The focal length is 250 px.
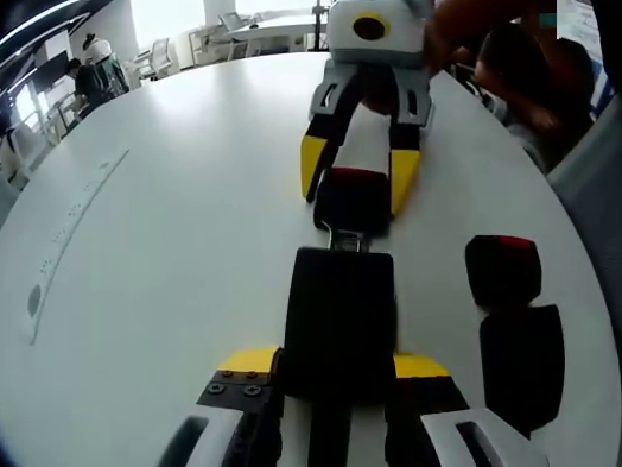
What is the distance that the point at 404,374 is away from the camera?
82mm

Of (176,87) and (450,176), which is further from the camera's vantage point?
(176,87)

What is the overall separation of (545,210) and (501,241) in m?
0.135

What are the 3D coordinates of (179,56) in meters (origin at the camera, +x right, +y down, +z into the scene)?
(-2.141, -2.752, 2.832)

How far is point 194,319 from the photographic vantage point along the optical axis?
0.138 meters

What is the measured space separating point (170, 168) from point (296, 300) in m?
0.217

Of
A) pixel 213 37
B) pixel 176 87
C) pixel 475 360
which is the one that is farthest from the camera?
pixel 213 37

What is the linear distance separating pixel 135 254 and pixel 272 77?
0.376 m

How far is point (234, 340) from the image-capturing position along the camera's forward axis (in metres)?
0.130

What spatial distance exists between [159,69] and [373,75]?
12.630ft

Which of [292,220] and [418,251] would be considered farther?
[292,220]

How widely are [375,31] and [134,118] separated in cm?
46.6

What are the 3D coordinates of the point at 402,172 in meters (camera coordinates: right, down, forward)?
(0.063, -0.042, 0.161)

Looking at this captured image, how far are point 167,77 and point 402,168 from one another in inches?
29.43

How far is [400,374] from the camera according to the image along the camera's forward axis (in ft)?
0.270

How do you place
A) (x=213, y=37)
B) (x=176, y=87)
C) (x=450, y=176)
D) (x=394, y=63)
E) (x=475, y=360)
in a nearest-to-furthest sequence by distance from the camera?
(x=475, y=360), (x=394, y=63), (x=450, y=176), (x=176, y=87), (x=213, y=37)

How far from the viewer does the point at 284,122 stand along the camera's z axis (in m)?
0.270

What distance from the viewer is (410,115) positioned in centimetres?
16.3

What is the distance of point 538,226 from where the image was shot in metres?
0.162

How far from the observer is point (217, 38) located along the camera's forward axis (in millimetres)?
2769

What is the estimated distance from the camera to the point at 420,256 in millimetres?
155

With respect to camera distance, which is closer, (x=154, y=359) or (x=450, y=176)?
(x=154, y=359)

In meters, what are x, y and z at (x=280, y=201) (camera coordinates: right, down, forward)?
(-0.023, -0.025, 0.193)
